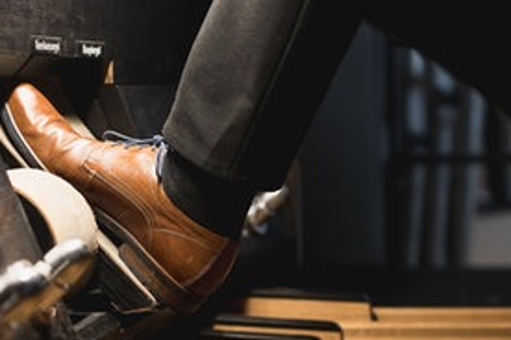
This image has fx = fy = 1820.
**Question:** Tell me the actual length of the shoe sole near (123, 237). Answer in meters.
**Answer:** Probably 0.303 meters.

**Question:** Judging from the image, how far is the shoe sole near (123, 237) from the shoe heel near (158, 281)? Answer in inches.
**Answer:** Roughly 2.6 inches in a straight line.

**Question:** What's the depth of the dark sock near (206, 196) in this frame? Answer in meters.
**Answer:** Approximately 1.968 meters.

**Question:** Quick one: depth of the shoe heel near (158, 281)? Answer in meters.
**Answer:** Its depth is about 1.992 meters.

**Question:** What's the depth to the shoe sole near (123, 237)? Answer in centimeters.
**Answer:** 200.9 centimeters from the camera.

